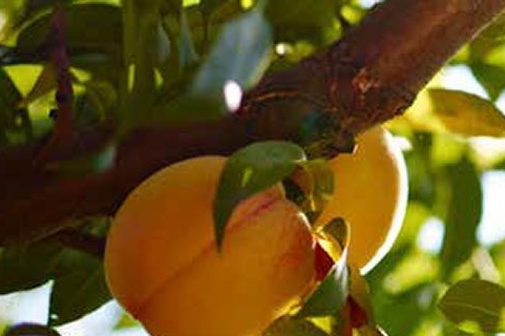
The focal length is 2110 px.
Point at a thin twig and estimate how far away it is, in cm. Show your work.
Position in the image: (81, 242)
Opposite edges: (54, 234), (103, 249)
Span in pixels = √((103 − 54)² + (249 − 234)²) = 51 px
Real span ≈ 1.9 cm
Distance from the camera = focal length × real span ÷ span in pixels = 2110 × 1.9 ÷ 51 = 78.6 cm
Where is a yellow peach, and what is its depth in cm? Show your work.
Position in the image: (194, 266)
Opposite edges: (108, 238), (312, 282)
Span in pixels = √((312 − 108)² + (282 − 238)²) = 209 px
Real span ≈ 7.0 cm
Distance from the camera = focal length × real span ÷ span in pixels = 2110 × 7.0 ÷ 209 = 70.7 cm
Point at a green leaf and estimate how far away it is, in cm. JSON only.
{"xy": [501, 315], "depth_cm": 78.3}
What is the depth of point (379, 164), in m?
0.772
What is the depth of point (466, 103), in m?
0.824
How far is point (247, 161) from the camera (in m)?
0.670
